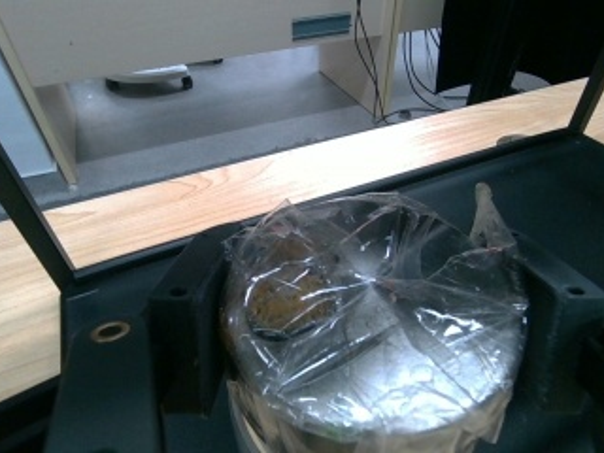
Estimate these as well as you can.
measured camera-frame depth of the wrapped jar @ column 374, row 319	6.8 centimetres
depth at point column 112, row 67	129.4 centimetres
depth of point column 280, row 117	179.6 centimetres
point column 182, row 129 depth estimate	173.2 centimetres
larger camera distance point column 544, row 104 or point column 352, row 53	point column 352, row 53
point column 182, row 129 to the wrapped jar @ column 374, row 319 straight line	179.2 centimetres
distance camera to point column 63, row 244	26.0 centimetres
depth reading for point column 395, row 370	6.3 centimetres
